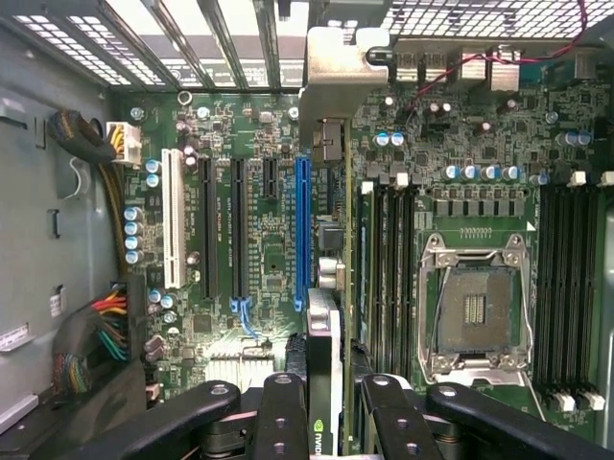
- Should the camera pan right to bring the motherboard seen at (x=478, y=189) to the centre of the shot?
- yes
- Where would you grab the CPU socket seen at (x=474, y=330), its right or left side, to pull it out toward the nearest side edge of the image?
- right
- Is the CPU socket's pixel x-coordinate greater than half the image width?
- yes
